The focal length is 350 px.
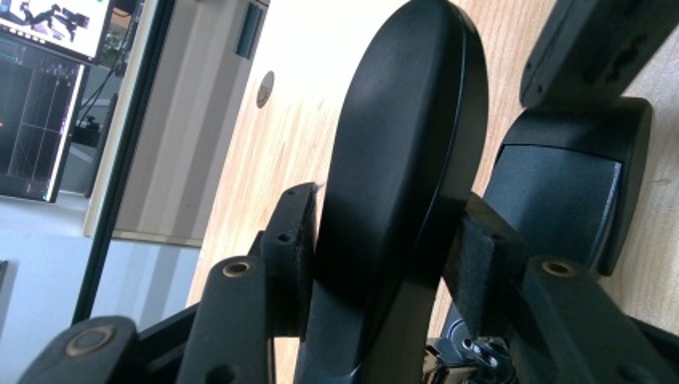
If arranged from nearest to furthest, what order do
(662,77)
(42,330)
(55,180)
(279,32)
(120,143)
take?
(662,77), (279,32), (120,143), (42,330), (55,180)

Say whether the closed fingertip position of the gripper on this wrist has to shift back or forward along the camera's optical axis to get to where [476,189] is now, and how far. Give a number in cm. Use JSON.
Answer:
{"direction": "forward", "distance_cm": 6.0}

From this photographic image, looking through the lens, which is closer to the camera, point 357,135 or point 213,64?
point 357,135

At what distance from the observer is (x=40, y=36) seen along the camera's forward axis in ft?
4.470

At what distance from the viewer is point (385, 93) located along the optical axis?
0.231 ft

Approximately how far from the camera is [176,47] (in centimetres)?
128.2

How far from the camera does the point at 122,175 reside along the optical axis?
3.194ft

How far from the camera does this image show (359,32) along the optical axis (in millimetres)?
290

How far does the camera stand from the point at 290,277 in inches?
2.85

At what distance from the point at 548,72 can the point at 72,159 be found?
212.7 centimetres

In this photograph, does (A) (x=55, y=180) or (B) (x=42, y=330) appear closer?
(B) (x=42, y=330)

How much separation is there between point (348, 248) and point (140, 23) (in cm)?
145.7

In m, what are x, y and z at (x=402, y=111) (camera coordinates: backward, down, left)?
(-0.066, -0.015, -0.012)

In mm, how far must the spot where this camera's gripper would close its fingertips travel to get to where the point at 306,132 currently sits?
228

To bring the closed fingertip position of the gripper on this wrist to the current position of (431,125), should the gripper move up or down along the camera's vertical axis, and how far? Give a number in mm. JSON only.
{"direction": "up", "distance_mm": 19}

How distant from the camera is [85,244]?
1186mm

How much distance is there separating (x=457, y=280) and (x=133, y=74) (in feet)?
4.136

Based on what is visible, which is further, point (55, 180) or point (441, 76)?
point (55, 180)

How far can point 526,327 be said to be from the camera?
0.063 m

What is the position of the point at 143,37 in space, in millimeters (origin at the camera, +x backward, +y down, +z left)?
(-1065, -476, 608)

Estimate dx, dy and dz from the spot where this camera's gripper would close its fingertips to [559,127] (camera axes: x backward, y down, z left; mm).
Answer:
(-20, -32, -76)

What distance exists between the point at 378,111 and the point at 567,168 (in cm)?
9.5

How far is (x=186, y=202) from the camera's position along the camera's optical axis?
1392 millimetres

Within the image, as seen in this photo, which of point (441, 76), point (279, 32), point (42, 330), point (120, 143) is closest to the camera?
point (441, 76)

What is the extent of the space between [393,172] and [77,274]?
4.825ft

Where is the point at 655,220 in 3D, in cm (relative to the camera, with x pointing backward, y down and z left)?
(-11.6, 1.0, -10.6)
